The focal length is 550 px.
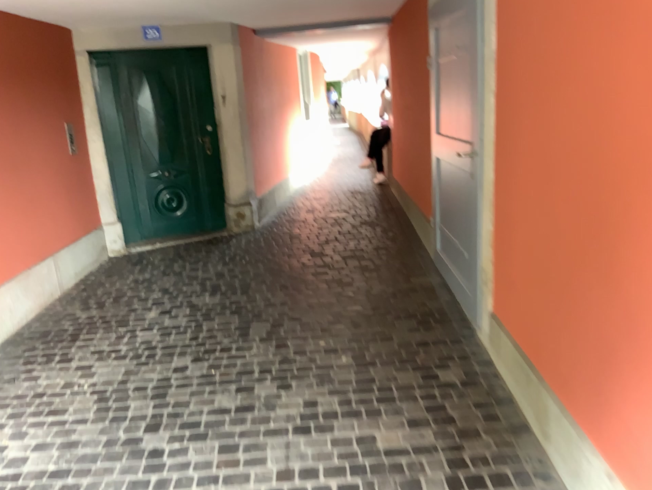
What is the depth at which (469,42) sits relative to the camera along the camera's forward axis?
2.99 m

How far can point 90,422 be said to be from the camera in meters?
2.63

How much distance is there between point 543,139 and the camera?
2.12m

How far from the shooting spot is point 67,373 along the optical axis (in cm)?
314

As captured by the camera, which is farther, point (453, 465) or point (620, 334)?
point (453, 465)

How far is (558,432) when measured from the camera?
2093 millimetres

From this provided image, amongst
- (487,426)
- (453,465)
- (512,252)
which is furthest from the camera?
(512,252)

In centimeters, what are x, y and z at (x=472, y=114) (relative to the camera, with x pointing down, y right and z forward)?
(-73, 81, 307)

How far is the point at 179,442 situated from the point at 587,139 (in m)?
2.02

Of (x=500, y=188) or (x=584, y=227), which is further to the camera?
(x=500, y=188)

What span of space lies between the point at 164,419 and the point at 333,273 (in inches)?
86.1

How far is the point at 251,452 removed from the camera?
7.64 feet

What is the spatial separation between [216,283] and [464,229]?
212cm

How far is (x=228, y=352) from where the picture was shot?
3.26 metres

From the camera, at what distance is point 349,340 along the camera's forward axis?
333cm

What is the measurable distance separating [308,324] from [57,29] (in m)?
3.04

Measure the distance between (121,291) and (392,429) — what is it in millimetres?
2869

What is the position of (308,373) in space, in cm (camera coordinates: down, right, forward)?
(69, -10, 297)

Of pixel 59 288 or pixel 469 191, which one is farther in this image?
pixel 59 288

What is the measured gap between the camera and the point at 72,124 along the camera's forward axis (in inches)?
184

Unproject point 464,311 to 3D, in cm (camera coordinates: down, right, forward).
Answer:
(44, 90, 359)

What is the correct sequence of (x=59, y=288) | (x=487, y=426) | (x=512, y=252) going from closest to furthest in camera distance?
(x=487, y=426) → (x=512, y=252) → (x=59, y=288)

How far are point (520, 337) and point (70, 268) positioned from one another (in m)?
3.53
